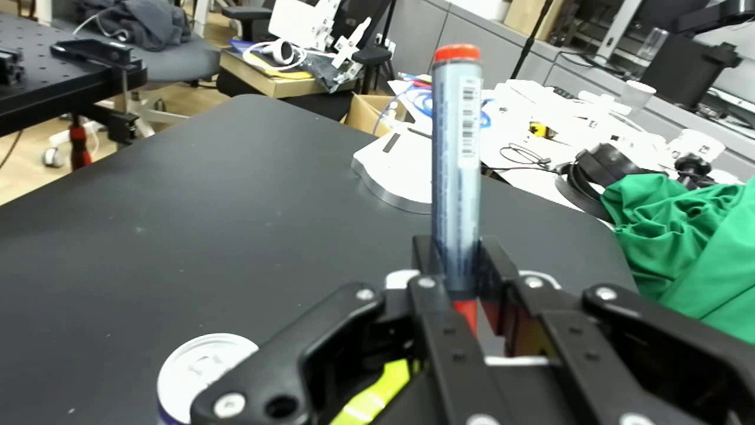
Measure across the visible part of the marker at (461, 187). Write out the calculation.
Actual span: about 1.8 cm
Edges: (432, 187), (480, 188)
Span in pixels = sqrt((480 - 432)^2 + (188 - 187)^2) = 48 px
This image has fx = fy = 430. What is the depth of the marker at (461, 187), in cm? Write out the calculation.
Distance from the camera = focal length * actual span / span in pixels = 430 * 1.8 / 48 = 16.1 cm
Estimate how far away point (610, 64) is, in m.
2.155
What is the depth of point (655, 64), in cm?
186.7
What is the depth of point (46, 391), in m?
0.295
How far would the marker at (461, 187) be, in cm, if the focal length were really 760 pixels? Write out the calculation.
Distance from the camera = focal length * actual span / span in pixels = 760 * 1.8 / 48 = 28.5 cm
